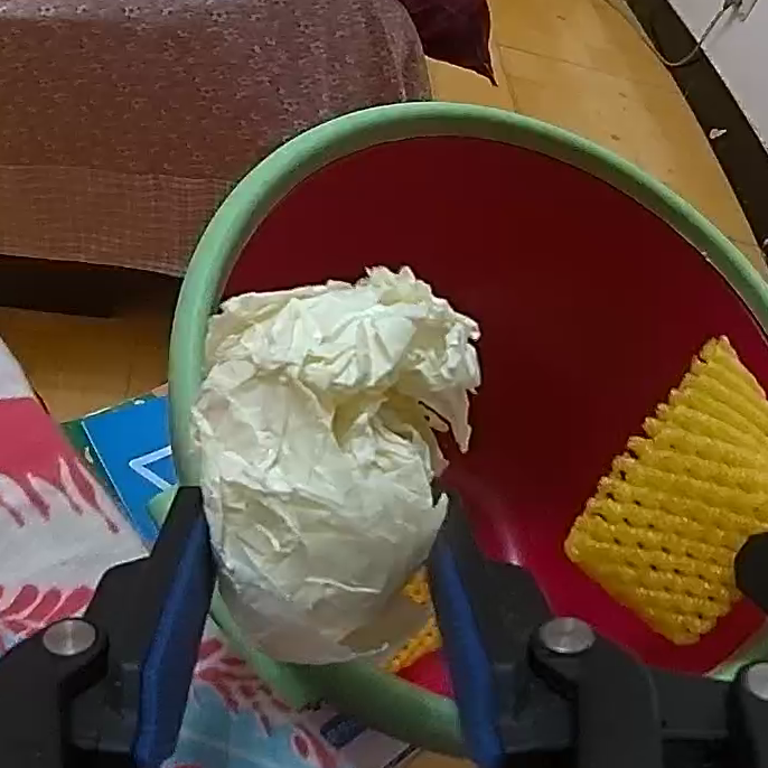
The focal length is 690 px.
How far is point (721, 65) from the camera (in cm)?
128.6
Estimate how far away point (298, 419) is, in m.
0.11
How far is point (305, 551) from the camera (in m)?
0.10
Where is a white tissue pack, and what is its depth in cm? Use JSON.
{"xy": [328, 385], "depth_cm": 10.8}
